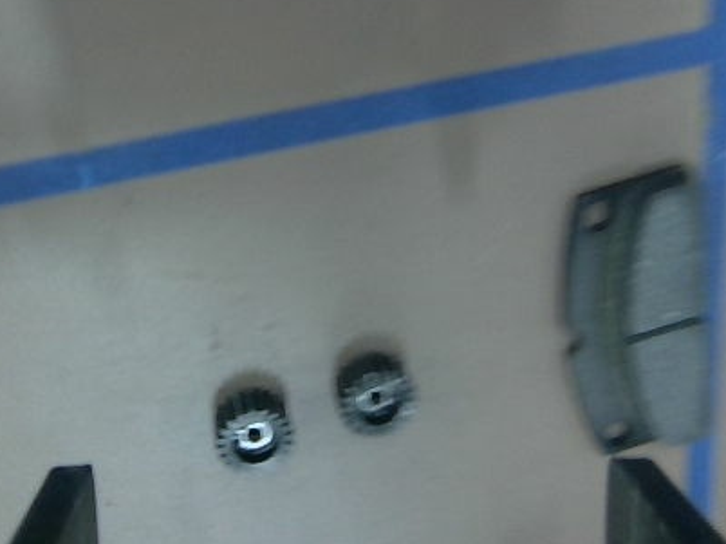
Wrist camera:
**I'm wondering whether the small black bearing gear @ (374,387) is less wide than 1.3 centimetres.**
Nope.

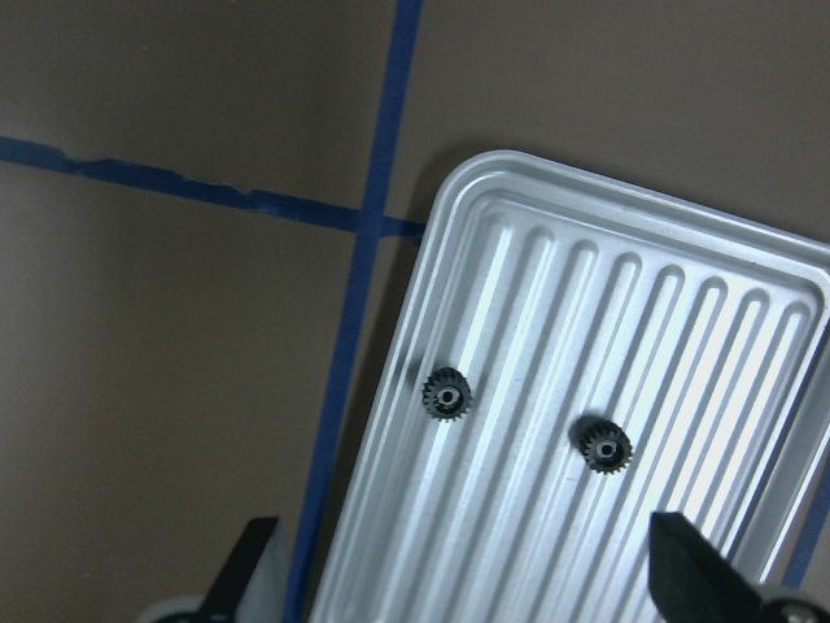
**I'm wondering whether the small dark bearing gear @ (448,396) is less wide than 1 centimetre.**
Nope.

